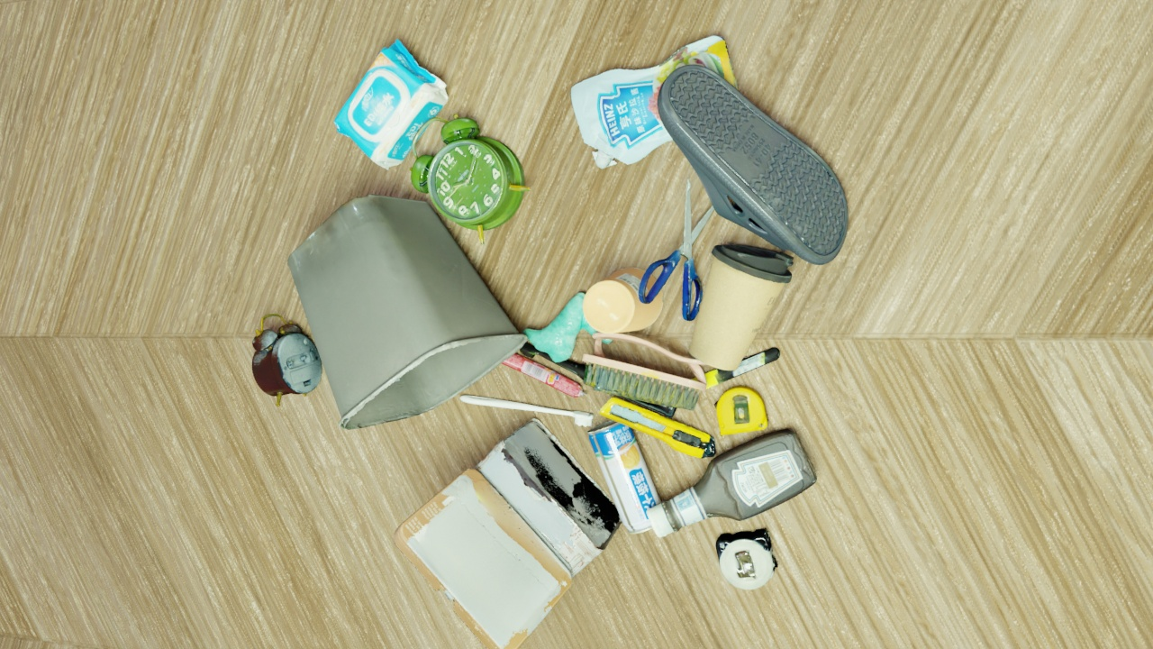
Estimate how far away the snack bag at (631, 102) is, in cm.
96.0
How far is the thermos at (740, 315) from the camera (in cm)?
93.6
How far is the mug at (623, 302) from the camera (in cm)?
95.2
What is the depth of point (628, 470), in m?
0.982
